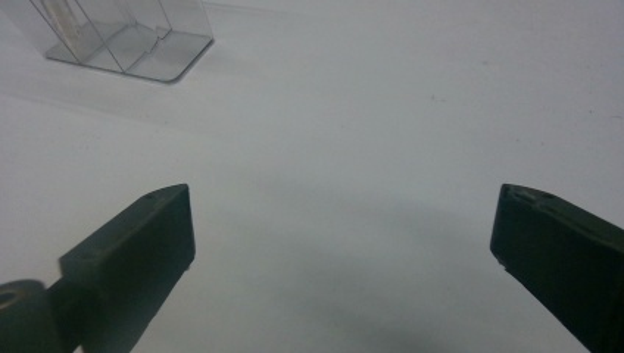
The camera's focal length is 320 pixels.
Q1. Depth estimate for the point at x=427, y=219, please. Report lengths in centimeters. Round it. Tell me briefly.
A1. Depth: 15cm.

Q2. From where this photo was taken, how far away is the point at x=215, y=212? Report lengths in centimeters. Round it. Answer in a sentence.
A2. It's roughly 16cm from the lens.

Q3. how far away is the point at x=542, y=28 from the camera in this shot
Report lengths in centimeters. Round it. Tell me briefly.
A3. 23cm.

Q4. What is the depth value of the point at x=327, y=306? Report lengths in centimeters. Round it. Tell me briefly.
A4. 13cm from the camera.

